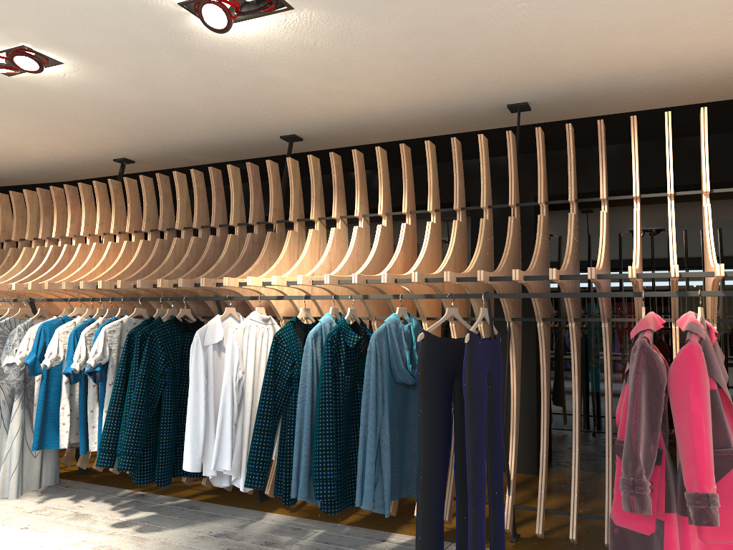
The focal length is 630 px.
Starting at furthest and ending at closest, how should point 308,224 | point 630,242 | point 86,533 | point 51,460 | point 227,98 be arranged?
1. point 308,224
2. point 630,242
3. point 51,460
4. point 227,98
5. point 86,533

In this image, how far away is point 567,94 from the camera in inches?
163

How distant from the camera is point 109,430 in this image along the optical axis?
3.93 m

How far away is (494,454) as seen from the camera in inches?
133

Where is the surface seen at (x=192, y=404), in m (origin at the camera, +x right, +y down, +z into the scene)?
(-1.04, 0.84, 3.79)

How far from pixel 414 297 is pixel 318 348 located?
0.61 meters

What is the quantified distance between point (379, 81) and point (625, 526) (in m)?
2.79

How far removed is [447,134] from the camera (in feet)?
17.8

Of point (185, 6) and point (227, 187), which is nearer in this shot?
point (185, 6)

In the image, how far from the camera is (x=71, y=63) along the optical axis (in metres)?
3.76

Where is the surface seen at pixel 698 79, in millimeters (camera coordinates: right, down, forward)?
(2013, -1119, 3843)

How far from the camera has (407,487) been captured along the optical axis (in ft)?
12.1

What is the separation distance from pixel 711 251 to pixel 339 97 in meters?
2.42

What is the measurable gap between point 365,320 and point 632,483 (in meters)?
2.26

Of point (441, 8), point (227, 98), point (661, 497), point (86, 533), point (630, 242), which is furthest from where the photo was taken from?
point (630, 242)

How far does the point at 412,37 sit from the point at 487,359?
175cm

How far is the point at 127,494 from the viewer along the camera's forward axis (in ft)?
15.4

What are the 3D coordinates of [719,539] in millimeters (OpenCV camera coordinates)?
(1512, 1181, 2722)

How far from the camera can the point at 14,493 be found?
14.8ft

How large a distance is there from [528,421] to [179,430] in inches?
121

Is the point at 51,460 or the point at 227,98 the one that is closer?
the point at 227,98

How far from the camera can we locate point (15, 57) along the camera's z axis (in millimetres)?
3659

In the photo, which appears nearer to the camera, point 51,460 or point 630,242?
point 51,460
